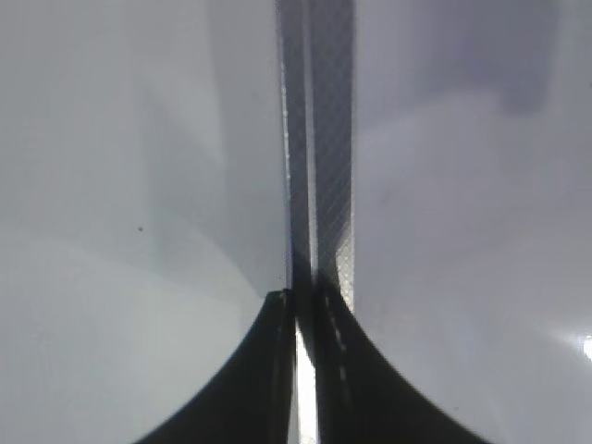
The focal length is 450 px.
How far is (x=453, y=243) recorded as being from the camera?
10.5cm

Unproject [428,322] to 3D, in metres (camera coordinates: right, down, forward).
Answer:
(0.033, 0.028, 0.112)

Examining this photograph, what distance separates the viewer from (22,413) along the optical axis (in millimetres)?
126

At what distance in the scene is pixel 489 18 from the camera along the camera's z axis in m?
0.092

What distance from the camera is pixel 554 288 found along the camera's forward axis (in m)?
0.110

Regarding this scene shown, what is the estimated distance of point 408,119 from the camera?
0.095 metres

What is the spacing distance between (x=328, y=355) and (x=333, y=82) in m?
0.054

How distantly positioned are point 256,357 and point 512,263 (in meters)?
0.064

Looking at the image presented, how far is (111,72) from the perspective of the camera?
97 millimetres

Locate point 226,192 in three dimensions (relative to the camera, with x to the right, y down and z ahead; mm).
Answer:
(-16, -3, 105)

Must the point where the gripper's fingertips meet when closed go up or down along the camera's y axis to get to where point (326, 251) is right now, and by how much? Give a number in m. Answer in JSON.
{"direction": "up", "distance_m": 0.025}

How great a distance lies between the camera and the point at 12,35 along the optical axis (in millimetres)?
93

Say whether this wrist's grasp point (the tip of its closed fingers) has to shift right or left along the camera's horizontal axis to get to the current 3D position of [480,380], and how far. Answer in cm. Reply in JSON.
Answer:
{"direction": "right", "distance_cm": 4.5}

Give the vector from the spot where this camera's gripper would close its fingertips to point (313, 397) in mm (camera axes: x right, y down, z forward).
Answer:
(2, 19, 10)

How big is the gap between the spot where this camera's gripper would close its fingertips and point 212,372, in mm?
28

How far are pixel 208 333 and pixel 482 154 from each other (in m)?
0.080

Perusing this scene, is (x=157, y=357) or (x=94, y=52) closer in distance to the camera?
(x=94, y=52)

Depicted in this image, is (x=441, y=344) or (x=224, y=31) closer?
(x=224, y=31)

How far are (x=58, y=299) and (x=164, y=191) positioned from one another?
0.131ft

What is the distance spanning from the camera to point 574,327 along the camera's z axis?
4.53 inches

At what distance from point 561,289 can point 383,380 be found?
0.060 m

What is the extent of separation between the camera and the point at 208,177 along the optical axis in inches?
4.13

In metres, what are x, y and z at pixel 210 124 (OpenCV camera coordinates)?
(-0.018, -0.018, 0.098)

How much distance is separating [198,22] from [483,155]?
66 millimetres

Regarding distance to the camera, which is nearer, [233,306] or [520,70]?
[520,70]
